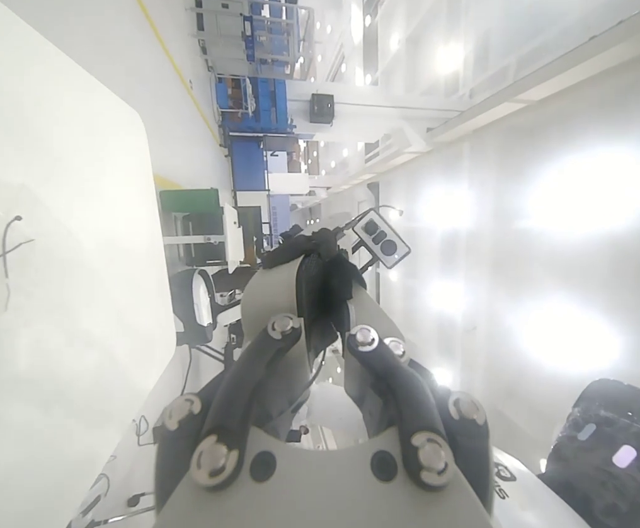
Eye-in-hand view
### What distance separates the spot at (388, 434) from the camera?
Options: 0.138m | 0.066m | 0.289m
0.066m

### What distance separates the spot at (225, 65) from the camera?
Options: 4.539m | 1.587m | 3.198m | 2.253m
4.539m

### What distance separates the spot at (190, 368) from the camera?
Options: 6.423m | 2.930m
2.930m

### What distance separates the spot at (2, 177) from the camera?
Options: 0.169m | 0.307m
0.307m

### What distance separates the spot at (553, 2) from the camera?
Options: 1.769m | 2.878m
2.878m

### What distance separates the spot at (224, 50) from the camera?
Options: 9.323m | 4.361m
4.361m

